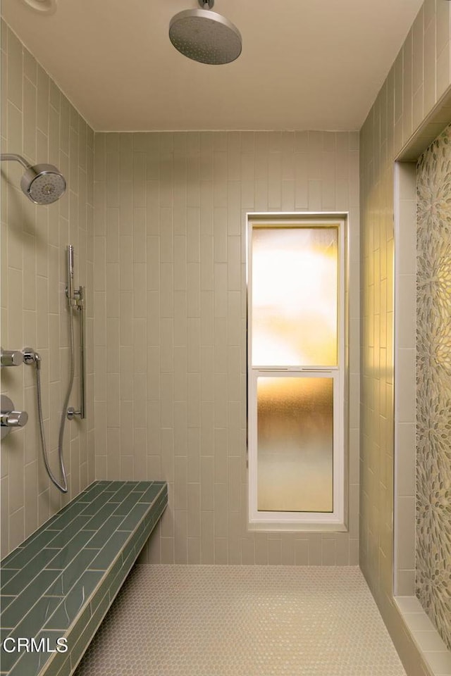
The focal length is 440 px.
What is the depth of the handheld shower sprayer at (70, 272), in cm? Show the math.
Endpoints: (70, 244), (70, 306)
Actual size ≈ 29.7 cm
Size in the image = 306 - 244 = 62 px
Depth = focal length × actual size / size in the image = 440 × 29.7 / 62 = 210.8 cm
